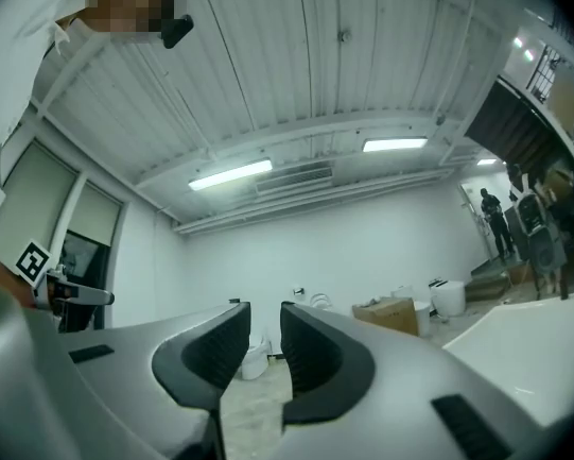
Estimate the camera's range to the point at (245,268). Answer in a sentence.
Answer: The point at (245,268) lies at roughly 2.883 m from the camera.
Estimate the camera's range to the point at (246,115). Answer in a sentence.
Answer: The point at (246,115) lies at roughly 1.540 m from the camera.
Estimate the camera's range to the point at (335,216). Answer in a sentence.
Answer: The point at (335,216) lies at roughly 3.049 m from the camera.
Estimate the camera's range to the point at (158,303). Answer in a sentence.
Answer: The point at (158,303) lies at roughly 2.048 m from the camera.
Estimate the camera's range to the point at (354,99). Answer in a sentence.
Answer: The point at (354,99) lies at roughly 1.560 m from the camera.
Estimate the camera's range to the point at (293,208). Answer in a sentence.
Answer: The point at (293,208) lies at roughly 3.169 m from the camera.
